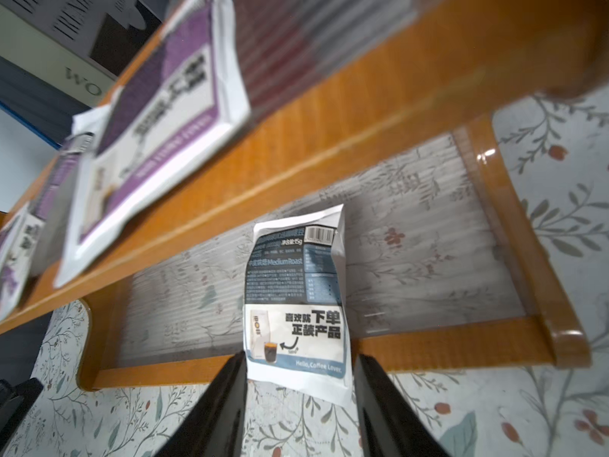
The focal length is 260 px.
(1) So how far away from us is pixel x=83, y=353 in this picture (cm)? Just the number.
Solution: 33.3
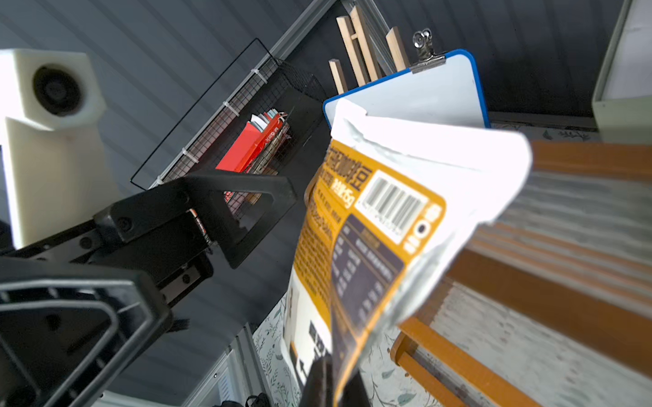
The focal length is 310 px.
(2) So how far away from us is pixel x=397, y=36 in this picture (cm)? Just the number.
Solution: 40.5
